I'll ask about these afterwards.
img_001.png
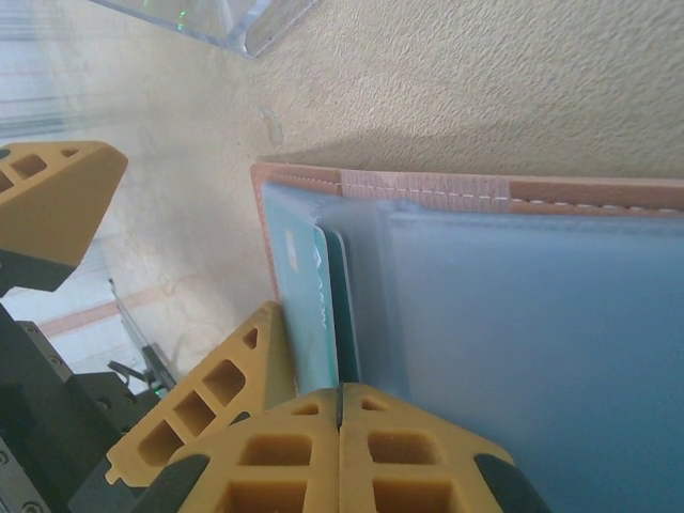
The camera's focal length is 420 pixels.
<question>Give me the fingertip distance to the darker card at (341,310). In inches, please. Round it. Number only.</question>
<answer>1</answer>
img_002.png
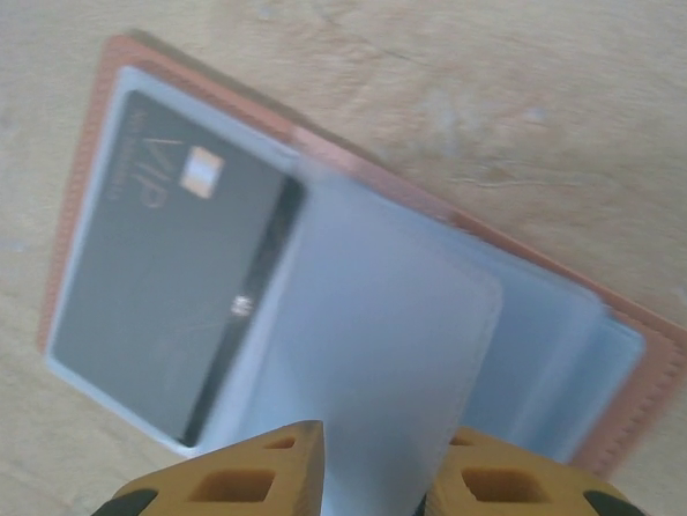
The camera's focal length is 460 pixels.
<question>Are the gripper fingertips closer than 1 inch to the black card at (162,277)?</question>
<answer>No</answer>
